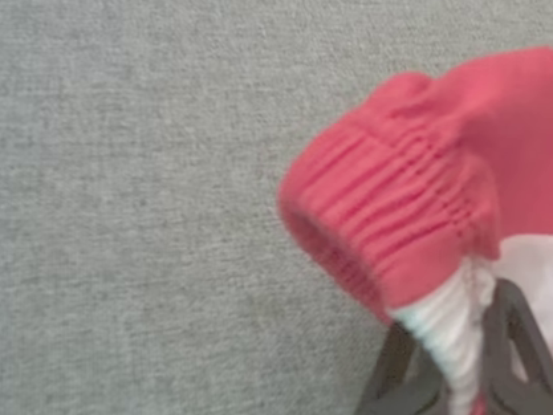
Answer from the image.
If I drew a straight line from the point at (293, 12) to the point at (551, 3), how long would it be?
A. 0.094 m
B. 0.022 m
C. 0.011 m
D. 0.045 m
A.
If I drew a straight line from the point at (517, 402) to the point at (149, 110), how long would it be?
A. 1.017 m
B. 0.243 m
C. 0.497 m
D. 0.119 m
D.
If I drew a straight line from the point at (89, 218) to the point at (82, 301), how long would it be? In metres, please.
0.020 m.
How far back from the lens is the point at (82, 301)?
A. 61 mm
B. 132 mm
B.
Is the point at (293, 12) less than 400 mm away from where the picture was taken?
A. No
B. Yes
B.
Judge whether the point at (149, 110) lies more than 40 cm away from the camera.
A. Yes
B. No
B.
